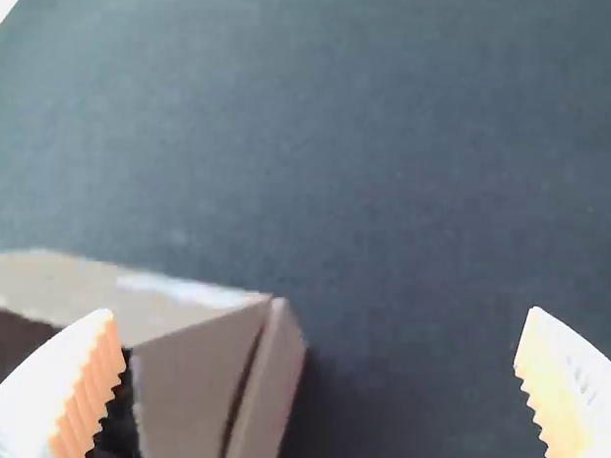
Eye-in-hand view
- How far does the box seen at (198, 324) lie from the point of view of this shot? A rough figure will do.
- ~208 mm
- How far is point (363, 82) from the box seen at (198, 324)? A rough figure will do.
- ~303 mm
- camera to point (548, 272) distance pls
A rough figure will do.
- ~343 mm
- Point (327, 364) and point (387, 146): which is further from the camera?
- point (387, 146)
